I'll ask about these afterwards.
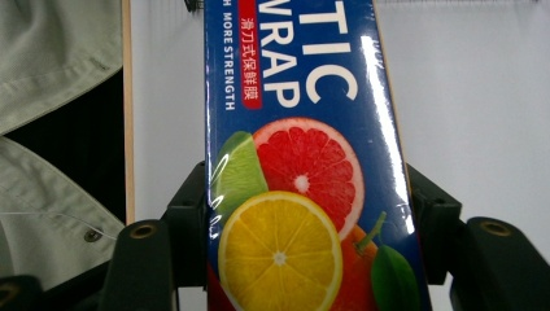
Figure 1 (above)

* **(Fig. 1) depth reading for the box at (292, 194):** 7.4 centimeters
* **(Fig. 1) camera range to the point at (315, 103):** 7.9 centimeters
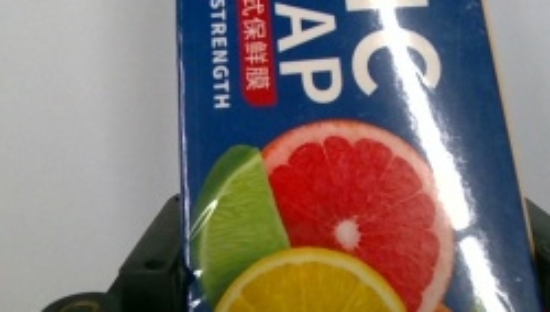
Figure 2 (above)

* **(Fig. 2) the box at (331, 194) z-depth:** 7.7 centimeters
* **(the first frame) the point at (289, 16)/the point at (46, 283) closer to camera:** the point at (289, 16)
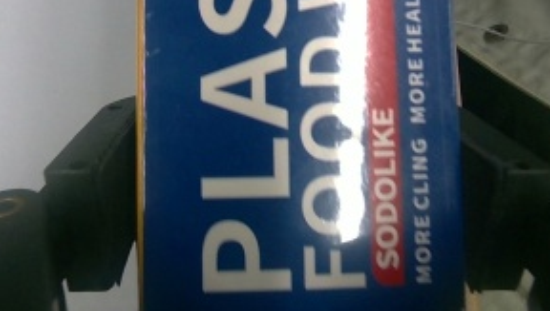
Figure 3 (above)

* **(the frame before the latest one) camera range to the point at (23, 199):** 19.2 centimeters
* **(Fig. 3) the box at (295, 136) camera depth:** 7.5 centimeters
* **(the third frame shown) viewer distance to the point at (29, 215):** 6.9 centimeters
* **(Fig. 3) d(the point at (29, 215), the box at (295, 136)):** 4.8 centimeters
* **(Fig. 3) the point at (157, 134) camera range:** 7.3 centimeters
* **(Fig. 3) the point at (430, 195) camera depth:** 7.7 centimeters
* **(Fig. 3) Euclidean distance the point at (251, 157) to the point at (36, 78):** 23.5 centimeters
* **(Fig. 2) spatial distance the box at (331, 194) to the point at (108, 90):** 14.5 centimeters
